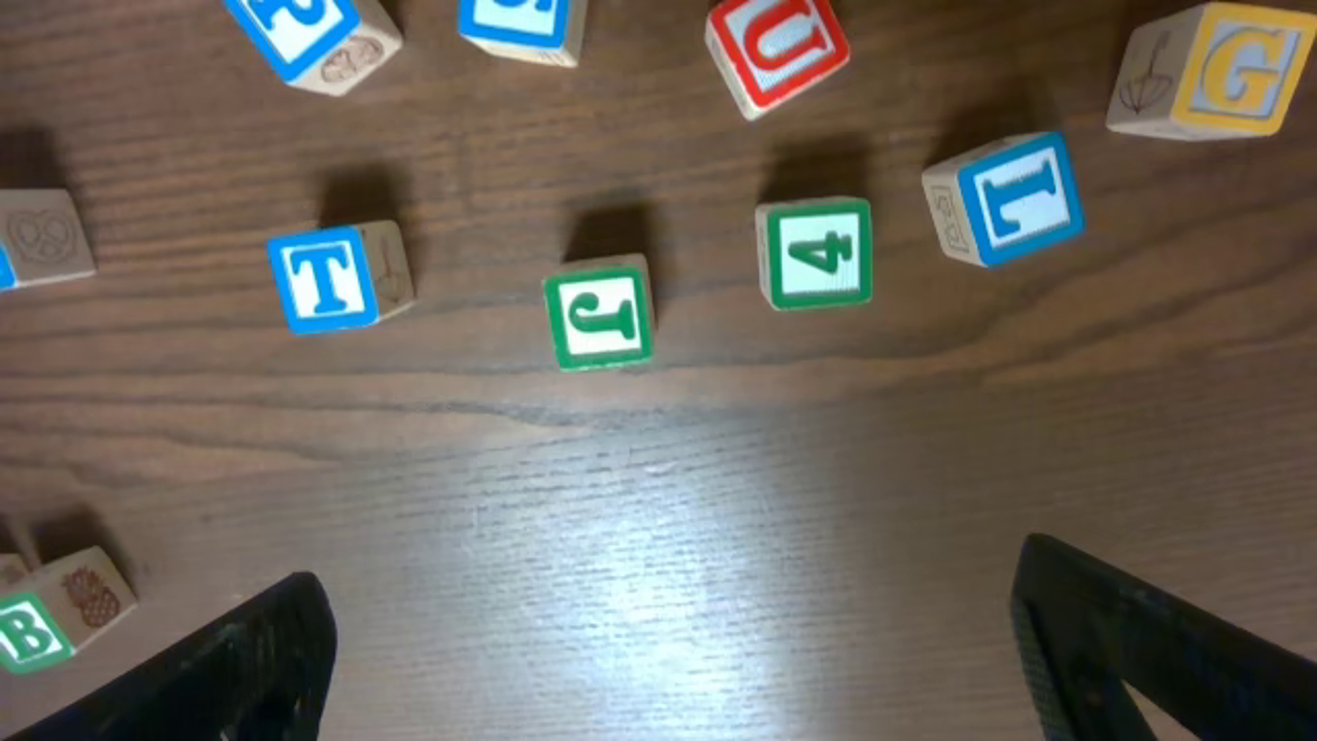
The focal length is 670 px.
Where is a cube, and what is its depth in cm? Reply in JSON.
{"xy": [1003, 194], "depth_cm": 18.9}
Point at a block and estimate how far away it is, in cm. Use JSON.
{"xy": [340, 268], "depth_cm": 20.3}
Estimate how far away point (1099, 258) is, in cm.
22.2
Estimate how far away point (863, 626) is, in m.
0.26
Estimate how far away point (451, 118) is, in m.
0.22
